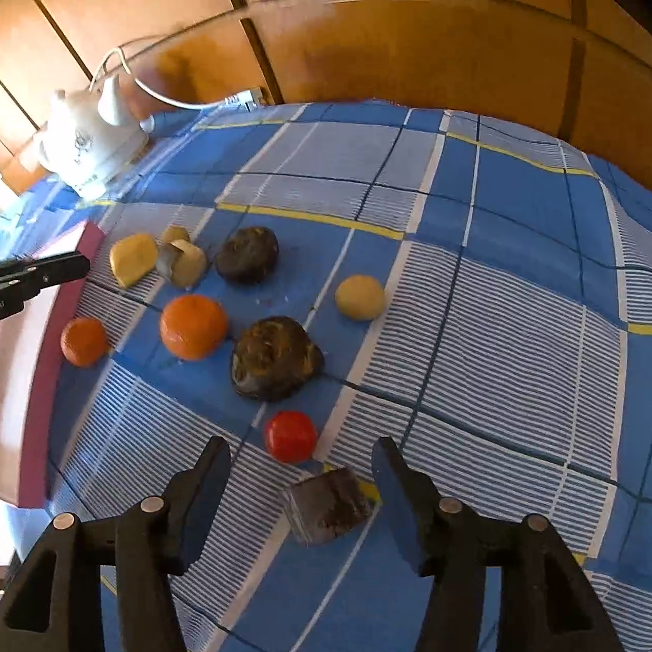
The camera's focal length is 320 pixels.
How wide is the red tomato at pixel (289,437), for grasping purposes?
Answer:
around 0.027 meters
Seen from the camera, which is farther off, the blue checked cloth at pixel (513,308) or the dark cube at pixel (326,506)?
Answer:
the blue checked cloth
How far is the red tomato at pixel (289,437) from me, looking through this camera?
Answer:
around 0.143 meters
